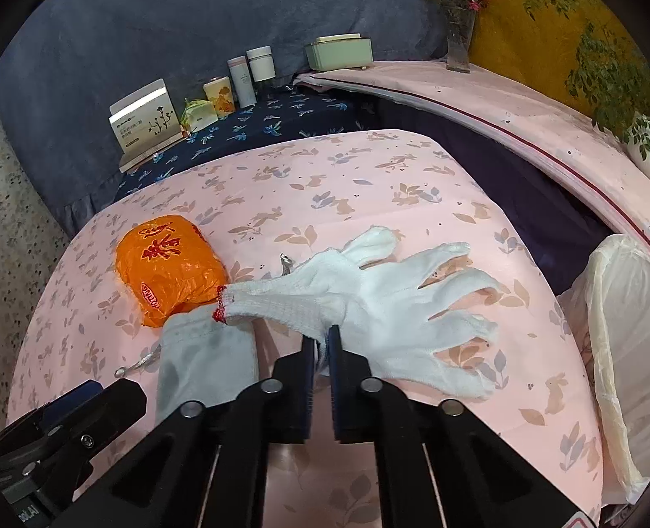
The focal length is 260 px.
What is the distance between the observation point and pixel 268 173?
0.287m

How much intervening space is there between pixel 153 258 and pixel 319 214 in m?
0.141

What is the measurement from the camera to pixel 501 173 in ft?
1.362

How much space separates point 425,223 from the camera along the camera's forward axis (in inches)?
7.64

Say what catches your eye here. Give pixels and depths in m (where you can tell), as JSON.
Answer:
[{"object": "mint case", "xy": [340, 50], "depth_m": 0.586}, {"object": "white-lined bin", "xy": [618, 324]}, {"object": "flower vase", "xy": [459, 43]}, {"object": "pink ledge", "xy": [488, 101]}, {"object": "white knit glove", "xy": [387, 299], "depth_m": 0.143}]

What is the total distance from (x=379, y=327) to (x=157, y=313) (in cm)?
14.8

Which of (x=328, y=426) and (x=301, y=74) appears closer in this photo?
(x=328, y=426)

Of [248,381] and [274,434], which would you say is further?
[248,381]

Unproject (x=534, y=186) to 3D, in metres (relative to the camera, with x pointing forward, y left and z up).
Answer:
(0.342, -0.379, 0.144)

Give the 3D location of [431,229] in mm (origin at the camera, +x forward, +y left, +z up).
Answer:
(189, -82, 27)

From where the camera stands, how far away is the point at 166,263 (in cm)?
16.5

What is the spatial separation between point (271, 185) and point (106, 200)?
78.8cm

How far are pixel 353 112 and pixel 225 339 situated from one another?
2.102ft

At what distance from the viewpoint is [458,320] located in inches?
4.96

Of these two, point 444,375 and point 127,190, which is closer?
point 444,375

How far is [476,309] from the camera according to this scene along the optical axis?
140 mm

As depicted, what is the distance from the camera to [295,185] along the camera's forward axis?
0.258 metres

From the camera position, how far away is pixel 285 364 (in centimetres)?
8.9
